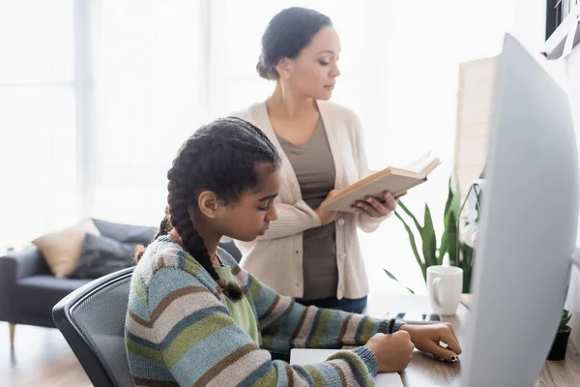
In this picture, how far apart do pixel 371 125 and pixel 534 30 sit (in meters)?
1.15

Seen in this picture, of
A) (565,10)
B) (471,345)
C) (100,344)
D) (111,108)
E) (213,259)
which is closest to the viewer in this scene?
(471,345)

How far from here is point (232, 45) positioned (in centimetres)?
404

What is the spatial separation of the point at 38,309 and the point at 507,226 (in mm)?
3618

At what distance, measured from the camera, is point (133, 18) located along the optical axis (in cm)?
421

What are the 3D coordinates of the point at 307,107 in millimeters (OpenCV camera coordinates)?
(50, -240, 1789)

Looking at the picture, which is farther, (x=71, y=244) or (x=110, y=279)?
(x=71, y=244)

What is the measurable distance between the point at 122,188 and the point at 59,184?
1.62 ft

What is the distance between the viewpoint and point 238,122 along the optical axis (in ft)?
3.86

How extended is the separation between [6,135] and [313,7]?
242 cm

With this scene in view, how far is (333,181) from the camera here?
173cm

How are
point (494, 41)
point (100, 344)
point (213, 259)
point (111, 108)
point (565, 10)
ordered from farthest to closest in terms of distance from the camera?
point (111, 108), point (494, 41), point (565, 10), point (213, 259), point (100, 344)

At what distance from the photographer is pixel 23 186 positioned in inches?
181

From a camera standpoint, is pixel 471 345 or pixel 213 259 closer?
pixel 471 345

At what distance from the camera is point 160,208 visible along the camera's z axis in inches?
170

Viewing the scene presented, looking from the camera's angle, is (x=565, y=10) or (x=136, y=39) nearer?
(x=565, y=10)

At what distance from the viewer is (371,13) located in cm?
381

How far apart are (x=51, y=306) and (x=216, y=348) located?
2.99m

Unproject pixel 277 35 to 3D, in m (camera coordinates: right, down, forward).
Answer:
(-0.03, -0.43, 1.74)

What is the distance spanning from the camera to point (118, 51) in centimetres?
429

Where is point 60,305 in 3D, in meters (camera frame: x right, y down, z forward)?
(-0.33, 0.16, 0.91)

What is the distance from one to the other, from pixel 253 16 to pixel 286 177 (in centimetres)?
253

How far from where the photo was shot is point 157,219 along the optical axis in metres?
4.36
